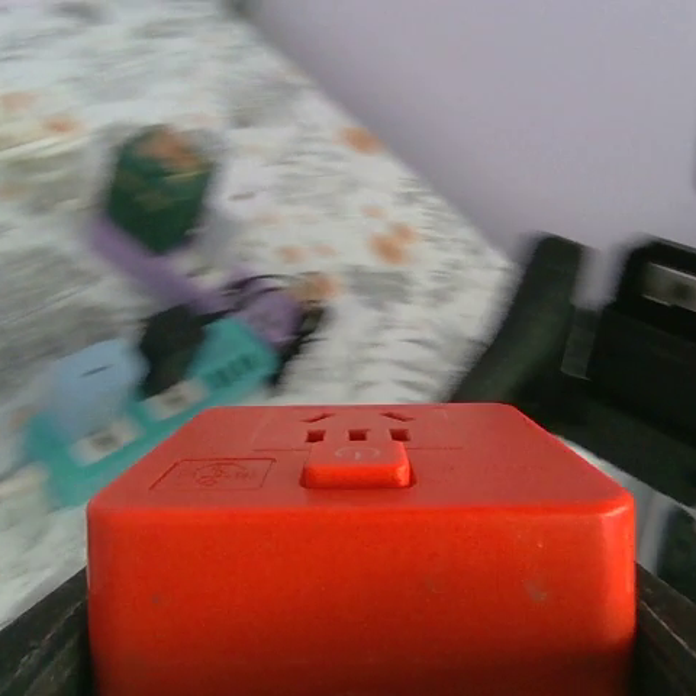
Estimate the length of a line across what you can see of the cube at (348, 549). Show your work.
True size ≈ 5.8 cm
Edges: (87, 549), (634, 549)
Apparent size = 634 - 87 = 547 px
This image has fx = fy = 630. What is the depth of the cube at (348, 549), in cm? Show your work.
Distance from the camera = focal length * true size / apparent size = 630 * 5.8 / 547 = 6.7 cm
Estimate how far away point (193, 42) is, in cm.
67.9
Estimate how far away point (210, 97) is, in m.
0.63
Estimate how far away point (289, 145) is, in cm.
64.9
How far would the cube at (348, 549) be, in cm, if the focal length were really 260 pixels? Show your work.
Distance from the camera = focal length * true size / apparent size = 260 * 5.8 / 547 = 2.8 cm
